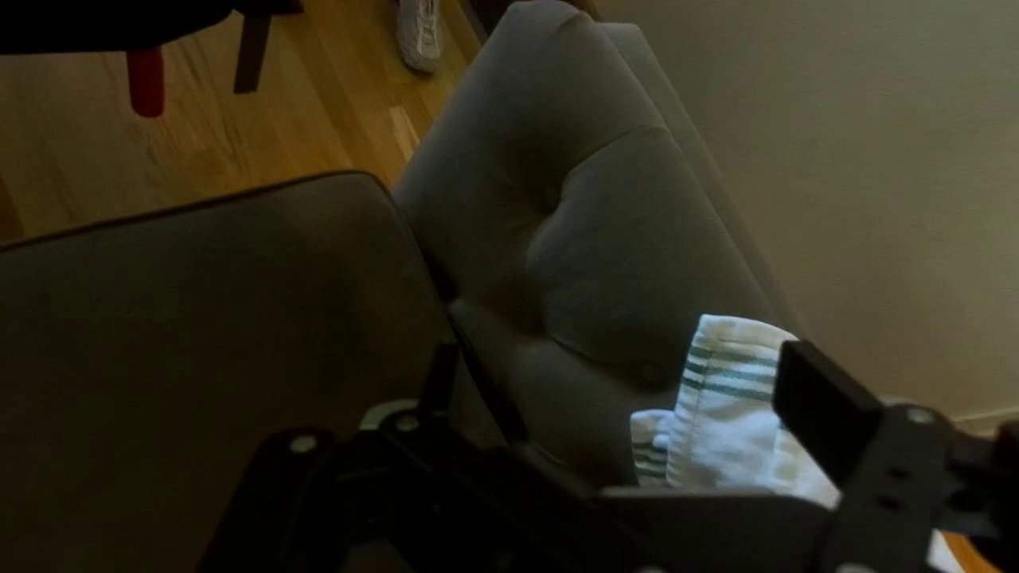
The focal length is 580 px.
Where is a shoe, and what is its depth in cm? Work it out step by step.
Position in the image: (419, 30)
Edge pixels: (397, 36), (442, 36)
Size in the image = 442 - 397 = 45 px
Actual size ≈ 10.5 cm
Distance = focal length · actual size / size in the image = 580 · 10.5 / 45 = 135.3 cm
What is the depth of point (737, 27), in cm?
138.1
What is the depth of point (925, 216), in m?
1.27
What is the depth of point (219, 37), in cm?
113.2
